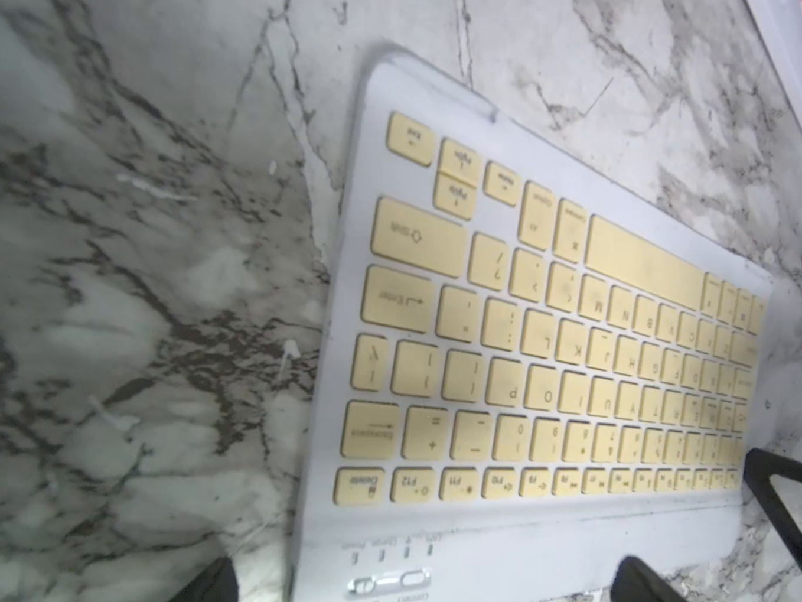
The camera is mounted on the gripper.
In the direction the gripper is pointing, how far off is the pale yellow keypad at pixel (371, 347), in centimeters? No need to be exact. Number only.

3

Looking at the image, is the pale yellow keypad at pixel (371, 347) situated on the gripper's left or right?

left

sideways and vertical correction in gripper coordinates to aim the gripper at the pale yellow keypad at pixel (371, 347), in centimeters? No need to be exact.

left: 1, then up: 4

